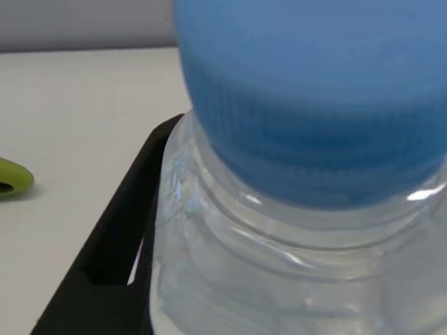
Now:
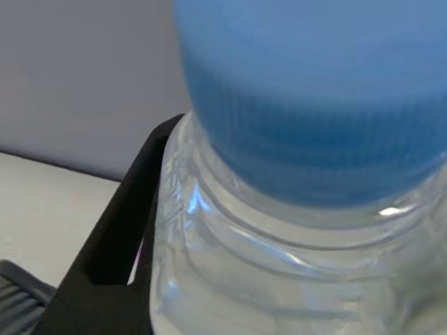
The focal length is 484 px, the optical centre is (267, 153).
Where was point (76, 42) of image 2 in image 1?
out of view
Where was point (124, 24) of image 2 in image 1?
out of view
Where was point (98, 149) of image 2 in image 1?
out of view
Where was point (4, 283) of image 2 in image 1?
out of view
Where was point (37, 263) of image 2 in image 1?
out of view
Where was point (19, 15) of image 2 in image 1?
out of view
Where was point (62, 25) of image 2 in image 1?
out of view
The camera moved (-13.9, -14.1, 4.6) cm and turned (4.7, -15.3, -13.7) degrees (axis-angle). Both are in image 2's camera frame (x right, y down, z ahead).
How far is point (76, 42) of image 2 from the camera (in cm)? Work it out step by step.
Match in image 1: out of view, so can't triangulate
Depth ~ 30.4 cm
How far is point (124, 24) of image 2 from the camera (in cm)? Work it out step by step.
Match in image 1: out of view, so can't triangulate
Depth ~ 28.0 cm
